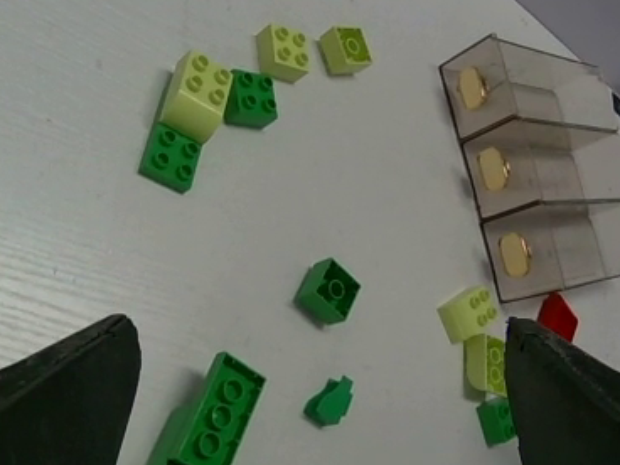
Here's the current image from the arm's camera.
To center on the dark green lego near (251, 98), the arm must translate left.
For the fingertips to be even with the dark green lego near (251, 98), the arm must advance 27.9 centimetres.
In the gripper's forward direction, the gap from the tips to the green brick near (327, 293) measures 18.0 centimetres.
